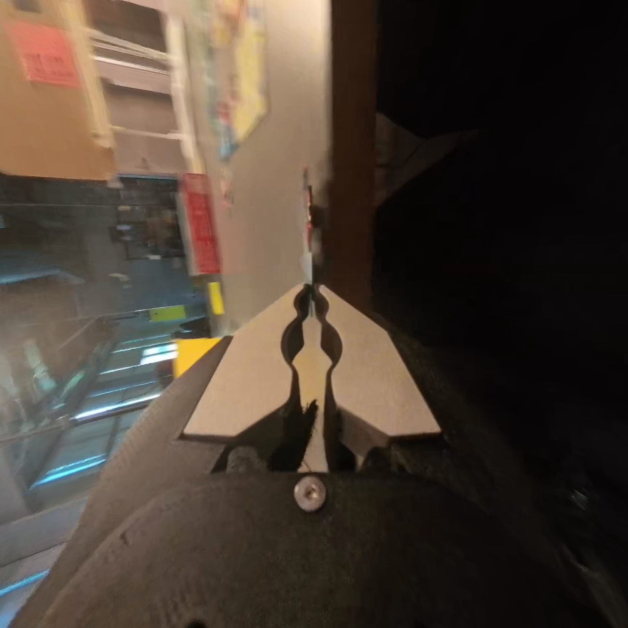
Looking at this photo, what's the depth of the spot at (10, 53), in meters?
0.456 m.
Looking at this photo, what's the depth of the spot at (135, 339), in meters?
4.692 m.
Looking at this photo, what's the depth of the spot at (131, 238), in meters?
4.019 m.
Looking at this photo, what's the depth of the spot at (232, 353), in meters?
0.088 m.
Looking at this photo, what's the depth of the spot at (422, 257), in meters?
0.190 m.
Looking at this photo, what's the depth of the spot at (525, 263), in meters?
0.146 m.
